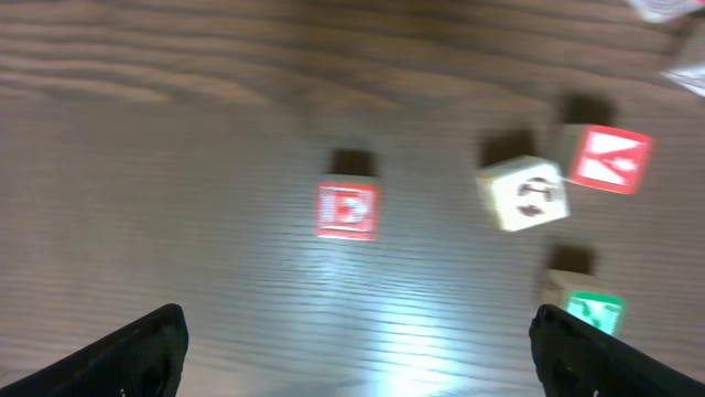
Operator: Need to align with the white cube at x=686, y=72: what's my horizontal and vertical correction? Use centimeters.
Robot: 17.2 right; 5.0 up
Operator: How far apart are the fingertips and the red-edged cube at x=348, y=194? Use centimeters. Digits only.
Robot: 9.8
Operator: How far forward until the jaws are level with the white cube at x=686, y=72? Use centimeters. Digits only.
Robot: 12.3
